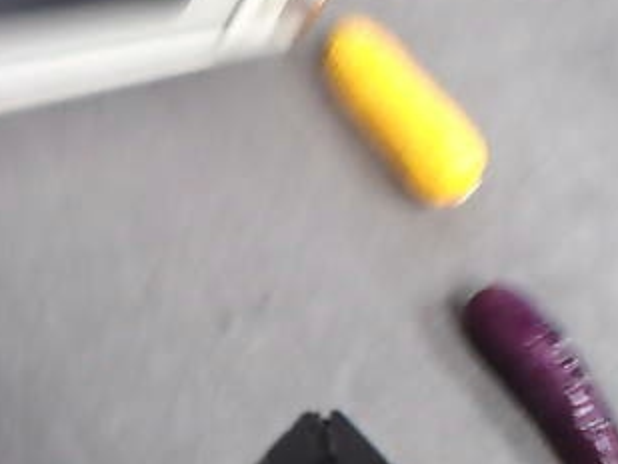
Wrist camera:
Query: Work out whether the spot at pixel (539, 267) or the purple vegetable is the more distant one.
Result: The spot at pixel (539, 267).
